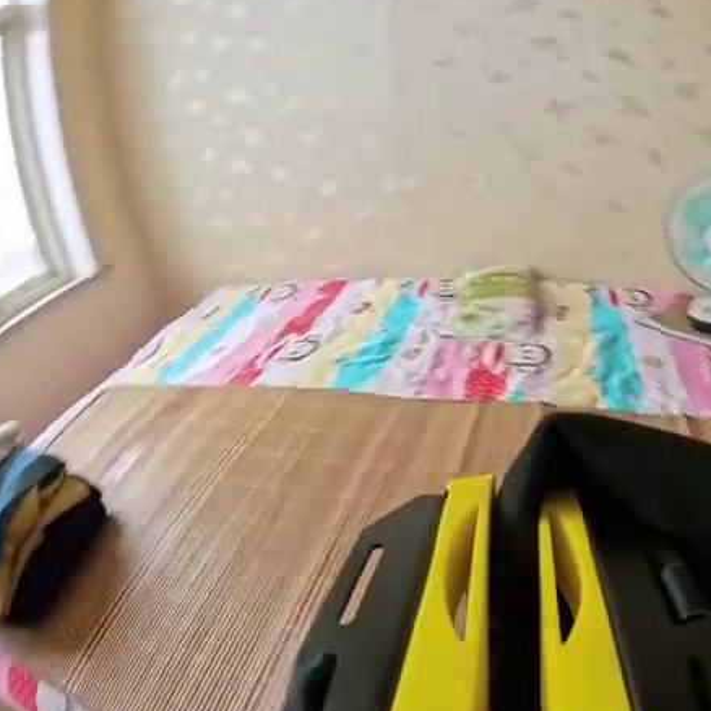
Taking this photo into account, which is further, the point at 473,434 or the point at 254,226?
the point at 254,226

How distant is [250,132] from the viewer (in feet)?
5.663

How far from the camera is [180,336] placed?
5.525 feet

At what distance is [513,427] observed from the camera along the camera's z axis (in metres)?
0.825

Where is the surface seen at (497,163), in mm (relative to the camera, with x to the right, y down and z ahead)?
(418, -650, 1422)

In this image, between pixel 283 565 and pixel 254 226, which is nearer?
pixel 283 565

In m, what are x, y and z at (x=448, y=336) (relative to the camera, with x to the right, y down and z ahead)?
(0.251, -0.056, 1.248)

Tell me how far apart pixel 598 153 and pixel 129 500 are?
1570mm

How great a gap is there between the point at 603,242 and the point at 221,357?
1266mm

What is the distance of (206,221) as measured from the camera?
1.979 metres

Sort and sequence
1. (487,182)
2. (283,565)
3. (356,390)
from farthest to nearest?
(487,182), (356,390), (283,565)

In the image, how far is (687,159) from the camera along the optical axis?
1.139 metres

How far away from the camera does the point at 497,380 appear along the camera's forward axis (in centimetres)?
99.9

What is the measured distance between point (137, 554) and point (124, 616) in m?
0.134

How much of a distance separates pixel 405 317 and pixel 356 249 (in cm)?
47.7

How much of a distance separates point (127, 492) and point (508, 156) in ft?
4.631

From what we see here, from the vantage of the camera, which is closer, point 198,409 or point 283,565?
point 283,565

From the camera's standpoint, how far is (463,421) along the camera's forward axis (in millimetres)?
879

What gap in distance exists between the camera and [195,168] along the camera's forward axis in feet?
6.193

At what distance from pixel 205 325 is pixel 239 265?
39.6 centimetres

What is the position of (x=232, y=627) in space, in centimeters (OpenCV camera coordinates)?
(-19.5, 35.7, 56.3)

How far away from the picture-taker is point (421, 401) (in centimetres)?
96.9

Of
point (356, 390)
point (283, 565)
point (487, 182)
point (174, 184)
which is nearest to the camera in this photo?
point (283, 565)
